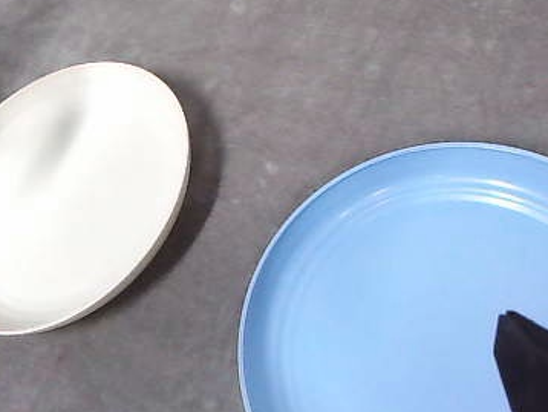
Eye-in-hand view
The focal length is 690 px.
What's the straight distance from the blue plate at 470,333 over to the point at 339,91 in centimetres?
17.1
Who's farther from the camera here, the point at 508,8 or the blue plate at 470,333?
point at 508,8
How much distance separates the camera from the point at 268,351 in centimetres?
35.3
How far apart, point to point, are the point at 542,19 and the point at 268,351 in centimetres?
24.9
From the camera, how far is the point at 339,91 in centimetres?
43.3
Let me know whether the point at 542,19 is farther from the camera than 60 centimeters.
No.
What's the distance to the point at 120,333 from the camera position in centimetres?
40.2
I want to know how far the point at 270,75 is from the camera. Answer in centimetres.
45.8
